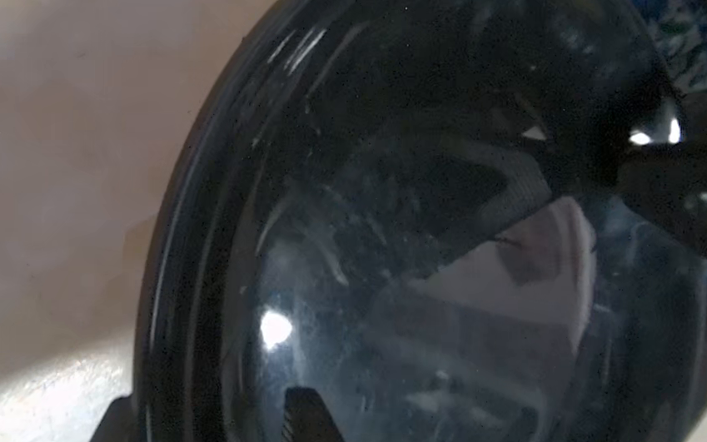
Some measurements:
Prompt: What distance separates point (94, 185) from the camera?
1. 18.6 centimeters
2. 11.4 centimeters
Response: 2

Prompt: What distance separates point (308, 7) from the camera?
1. 15.9 centimeters
2. 9.3 centimeters
Response: 2

Prompt: What distance separates point (287, 393) from the camera?
1. 4.7 centimeters
2. 9.6 centimeters
3. 19.7 centimeters
4. 2.3 centimeters
Response: 2

Prompt: What distance separates point (524, 353) from the camera?
1. 69.3 centimeters
2. 147.3 centimeters
3. 32.6 centimeters
4. 15.3 centimeters
Response: 4

Prompt: What distance separates point (501, 76) from the camera?
1. 21.3 centimeters
2. 34.5 centimeters
3. 13.2 centimeters
4. 56.0 centimeters
Response: 3

